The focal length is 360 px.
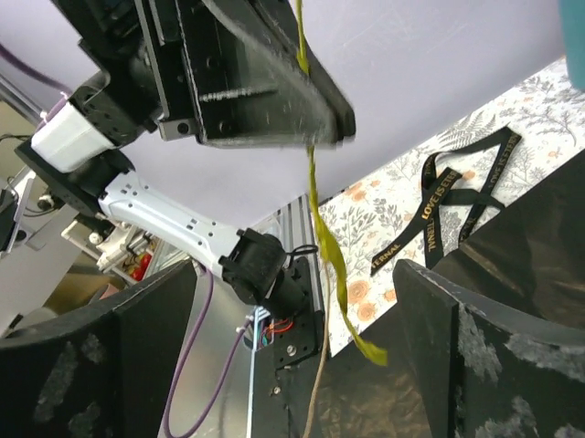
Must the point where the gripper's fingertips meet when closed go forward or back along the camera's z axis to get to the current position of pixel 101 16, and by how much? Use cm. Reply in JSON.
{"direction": "forward", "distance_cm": 6.7}

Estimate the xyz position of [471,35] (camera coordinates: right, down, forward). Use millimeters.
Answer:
(309, -332, 625)

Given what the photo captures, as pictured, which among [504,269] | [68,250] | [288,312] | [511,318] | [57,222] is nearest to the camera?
[511,318]

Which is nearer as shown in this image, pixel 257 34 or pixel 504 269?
pixel 257 34

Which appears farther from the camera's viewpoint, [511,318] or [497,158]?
[497,158]

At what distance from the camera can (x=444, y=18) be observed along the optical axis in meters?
0.61

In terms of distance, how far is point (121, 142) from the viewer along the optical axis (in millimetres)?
317

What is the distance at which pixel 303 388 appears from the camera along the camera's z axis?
447mm

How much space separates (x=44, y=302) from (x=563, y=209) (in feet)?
8.43

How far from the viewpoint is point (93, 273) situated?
266.4 cm

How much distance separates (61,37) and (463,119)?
717 mm

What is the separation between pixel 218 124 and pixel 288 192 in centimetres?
62.8

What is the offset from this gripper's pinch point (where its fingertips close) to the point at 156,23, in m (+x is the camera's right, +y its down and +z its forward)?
(-0.063, -0.113, 0.016)

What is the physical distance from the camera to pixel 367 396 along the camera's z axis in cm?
38.7

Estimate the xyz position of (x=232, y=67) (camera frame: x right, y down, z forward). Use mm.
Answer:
(-30, -73, 167)

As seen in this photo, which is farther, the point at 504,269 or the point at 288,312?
the point at 288,312

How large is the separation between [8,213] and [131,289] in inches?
24.44

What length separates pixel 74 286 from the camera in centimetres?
248.0

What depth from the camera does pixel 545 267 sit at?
362mm

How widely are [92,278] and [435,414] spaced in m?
3.00

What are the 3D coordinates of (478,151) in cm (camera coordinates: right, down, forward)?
(28.4, -11.2, 55.3)

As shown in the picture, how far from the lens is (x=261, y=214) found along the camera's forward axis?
0.84m

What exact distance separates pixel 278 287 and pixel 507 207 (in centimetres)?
31.1

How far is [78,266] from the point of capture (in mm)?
2537

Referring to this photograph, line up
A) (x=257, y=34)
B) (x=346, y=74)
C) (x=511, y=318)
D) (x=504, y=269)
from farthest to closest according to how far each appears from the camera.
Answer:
(x=346, y=74)
(x=504, y=269)
(x=257, y=34)
(x=511, y=318)

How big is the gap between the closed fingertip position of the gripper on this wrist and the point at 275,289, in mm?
369

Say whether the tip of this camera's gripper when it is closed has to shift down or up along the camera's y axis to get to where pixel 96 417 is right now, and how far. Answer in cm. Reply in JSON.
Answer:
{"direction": "down", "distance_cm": 2.3}
